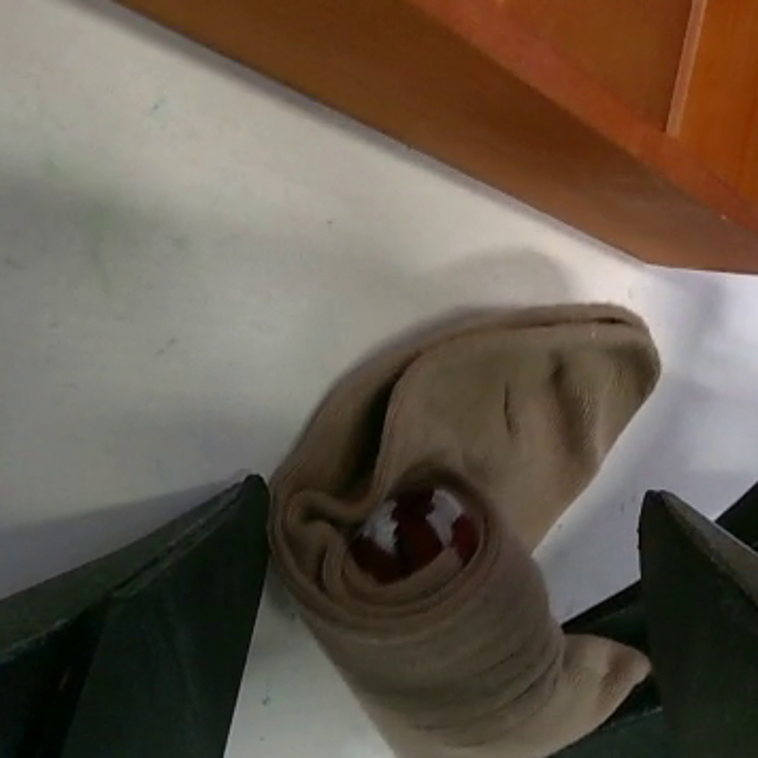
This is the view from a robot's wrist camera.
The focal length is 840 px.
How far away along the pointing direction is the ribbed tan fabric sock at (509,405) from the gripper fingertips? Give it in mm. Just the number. 38
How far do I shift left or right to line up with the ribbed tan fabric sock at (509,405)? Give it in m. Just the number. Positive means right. 0.011
